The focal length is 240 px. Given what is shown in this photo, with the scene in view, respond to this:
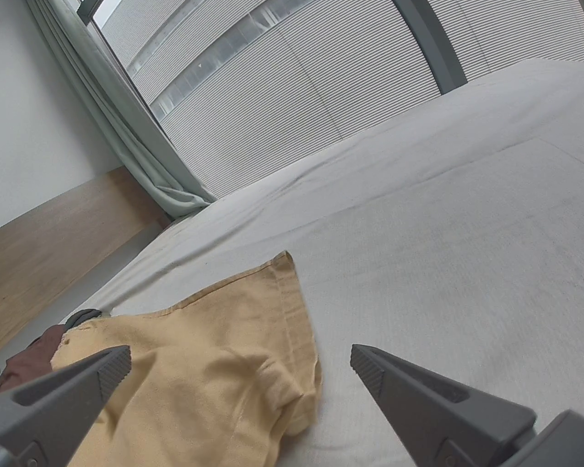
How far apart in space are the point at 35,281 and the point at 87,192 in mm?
527

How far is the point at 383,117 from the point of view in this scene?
0.97m

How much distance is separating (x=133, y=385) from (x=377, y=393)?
0.537 feet

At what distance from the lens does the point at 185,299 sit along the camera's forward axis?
1.128 feet

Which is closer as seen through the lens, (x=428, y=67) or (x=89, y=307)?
(x=89, y=307)

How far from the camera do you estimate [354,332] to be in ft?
0.57

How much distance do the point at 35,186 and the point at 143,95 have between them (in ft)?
2.52

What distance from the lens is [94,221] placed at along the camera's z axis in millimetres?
904

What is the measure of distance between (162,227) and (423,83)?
157.9 cm

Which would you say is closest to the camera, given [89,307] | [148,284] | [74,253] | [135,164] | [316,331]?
[316,331]

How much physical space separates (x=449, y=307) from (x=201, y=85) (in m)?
1.28

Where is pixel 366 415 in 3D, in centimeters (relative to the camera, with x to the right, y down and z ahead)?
(4.7, 10.1, 11.6)

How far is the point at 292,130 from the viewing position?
1055mm

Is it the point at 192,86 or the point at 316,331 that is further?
the point at 192,86

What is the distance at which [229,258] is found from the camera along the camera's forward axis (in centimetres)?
42.0

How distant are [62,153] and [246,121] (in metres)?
1.02

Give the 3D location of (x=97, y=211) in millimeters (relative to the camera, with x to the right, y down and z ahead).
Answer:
(-965, -113, 931)

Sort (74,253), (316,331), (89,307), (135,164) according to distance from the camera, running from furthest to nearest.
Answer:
(135,164)
(74,253)
(89,307)
(316,331)

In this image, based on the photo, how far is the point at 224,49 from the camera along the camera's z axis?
0.91 meters

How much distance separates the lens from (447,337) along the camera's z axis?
13.2cm

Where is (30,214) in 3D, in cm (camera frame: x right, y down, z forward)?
(-110.5, -8.1, 62.4)

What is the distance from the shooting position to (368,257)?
9.51 inches
